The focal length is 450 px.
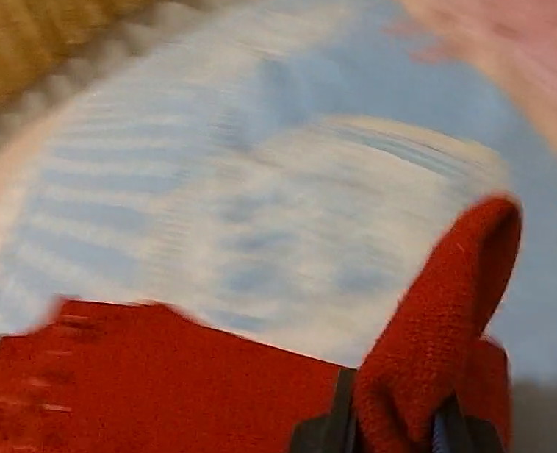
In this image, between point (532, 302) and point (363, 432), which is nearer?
point (363, 432)

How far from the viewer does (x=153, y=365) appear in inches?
13.51

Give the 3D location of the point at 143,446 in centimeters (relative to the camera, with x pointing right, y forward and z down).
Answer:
(-10.4, 28.6, 15.1)

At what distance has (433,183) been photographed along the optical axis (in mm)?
360

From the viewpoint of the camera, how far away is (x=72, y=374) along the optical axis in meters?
0.384

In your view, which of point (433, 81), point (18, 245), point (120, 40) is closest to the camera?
point (433, 81)

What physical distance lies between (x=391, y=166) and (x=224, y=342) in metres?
0.213

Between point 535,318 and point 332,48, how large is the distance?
55.4cm

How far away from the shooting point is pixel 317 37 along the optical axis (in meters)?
0.731

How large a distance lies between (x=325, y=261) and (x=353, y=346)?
85 millimetres

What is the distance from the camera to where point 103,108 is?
1.010 m

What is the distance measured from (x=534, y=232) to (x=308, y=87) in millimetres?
390

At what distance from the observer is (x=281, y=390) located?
0.918ft

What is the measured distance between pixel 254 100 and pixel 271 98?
3.2cm

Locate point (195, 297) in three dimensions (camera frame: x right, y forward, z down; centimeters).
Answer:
(-7.5, 39.2, 6.1)

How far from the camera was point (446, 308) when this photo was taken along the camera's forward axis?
93 millimetres

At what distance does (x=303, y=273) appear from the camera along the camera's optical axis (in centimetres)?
35.4

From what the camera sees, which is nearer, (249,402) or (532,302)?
(532,302)

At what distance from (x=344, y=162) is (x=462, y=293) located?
0.350 m

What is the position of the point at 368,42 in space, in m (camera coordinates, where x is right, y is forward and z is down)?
(0.124, 0.638, -0.282)

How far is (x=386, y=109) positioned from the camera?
47.5 cm

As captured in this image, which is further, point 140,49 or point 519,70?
point 140,49

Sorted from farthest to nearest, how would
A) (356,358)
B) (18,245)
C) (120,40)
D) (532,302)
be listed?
1. (120,40)
2. (18,245)
3. (356,358)
4. (532,302)
